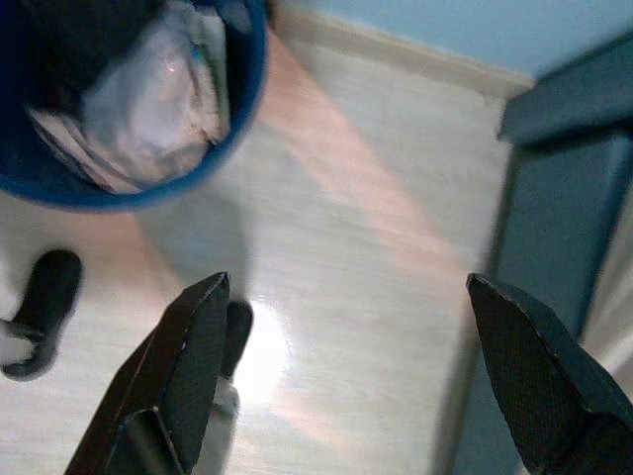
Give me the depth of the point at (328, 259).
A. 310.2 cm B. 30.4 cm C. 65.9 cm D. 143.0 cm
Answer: C.
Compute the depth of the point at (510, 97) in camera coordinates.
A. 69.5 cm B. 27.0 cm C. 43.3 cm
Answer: A.
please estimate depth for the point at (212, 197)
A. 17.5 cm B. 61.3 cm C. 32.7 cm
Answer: B.
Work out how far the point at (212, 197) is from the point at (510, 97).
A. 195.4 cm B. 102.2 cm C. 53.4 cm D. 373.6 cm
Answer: C.
